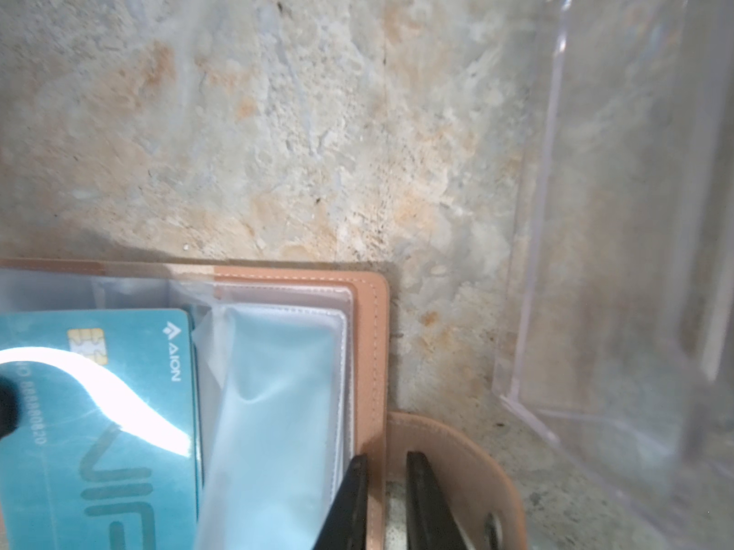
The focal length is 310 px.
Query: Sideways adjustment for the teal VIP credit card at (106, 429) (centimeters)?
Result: 9.2 cm to the left, approximately.
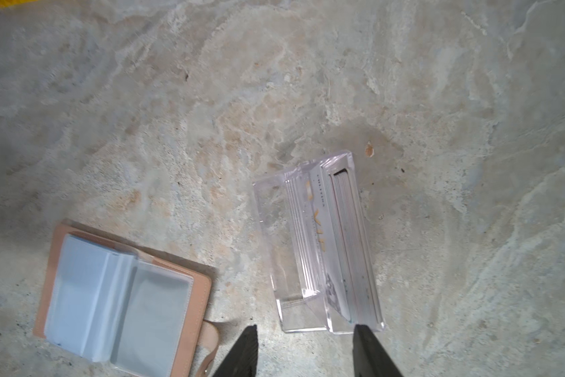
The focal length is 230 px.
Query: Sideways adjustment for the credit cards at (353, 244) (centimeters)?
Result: 2.6 cm to the right, approximately.
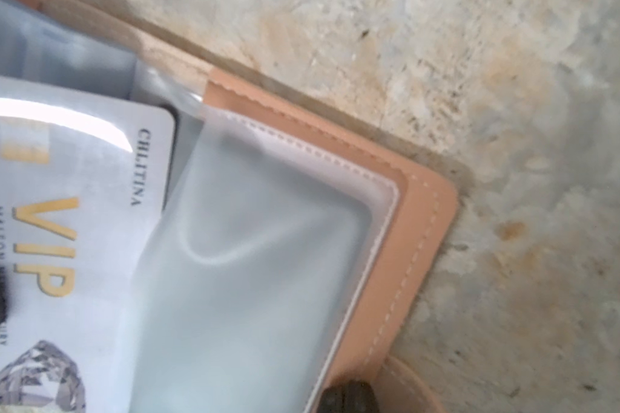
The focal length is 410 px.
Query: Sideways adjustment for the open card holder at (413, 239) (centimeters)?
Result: 1.4 cm to the right, approximately.
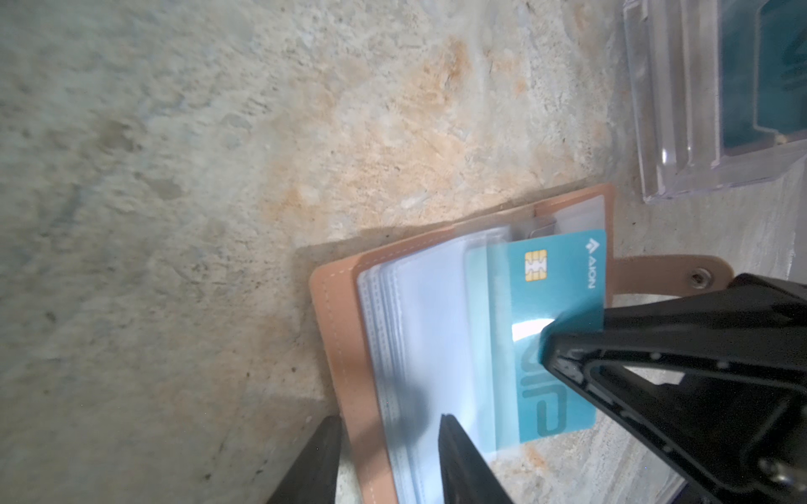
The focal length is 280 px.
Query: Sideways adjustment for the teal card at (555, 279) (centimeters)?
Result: 6.3 cm to the right, approximately.
